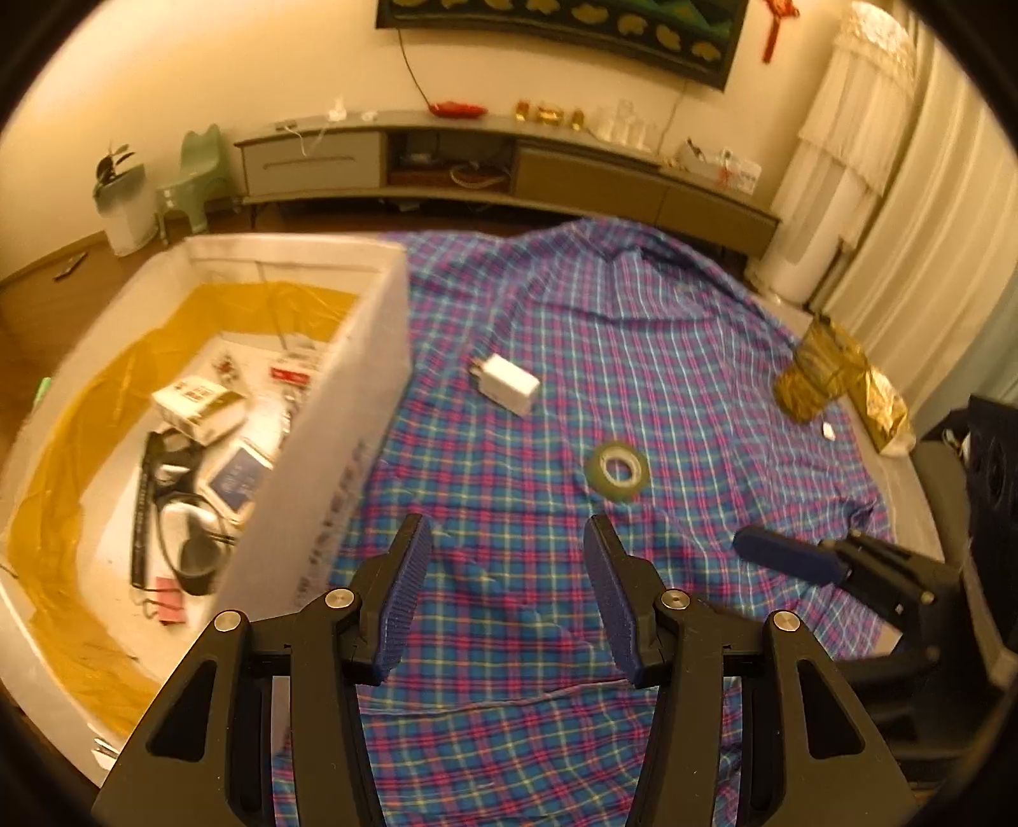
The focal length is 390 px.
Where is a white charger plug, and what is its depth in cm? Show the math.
Location: (505, 381)
Edge pixels: (493, 402), (515, 365)
Size in the image = √((515 − 493)² + (402 − 365)²) = 43 px
Physical size ≈ 3.4 cm
Depth = focal length × physical size / size in the image = 390 × 3.4 / 43 = 30.8 cm
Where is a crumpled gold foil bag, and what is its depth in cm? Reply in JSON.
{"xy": [834, 381], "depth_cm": 30.1}
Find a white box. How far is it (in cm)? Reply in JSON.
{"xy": [357, 407], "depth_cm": 20.2}
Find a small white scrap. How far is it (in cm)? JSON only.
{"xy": [829, 431], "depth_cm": 35.4}
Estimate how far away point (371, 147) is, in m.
1.10
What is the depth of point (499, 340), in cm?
35.5
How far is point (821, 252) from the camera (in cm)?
122.0
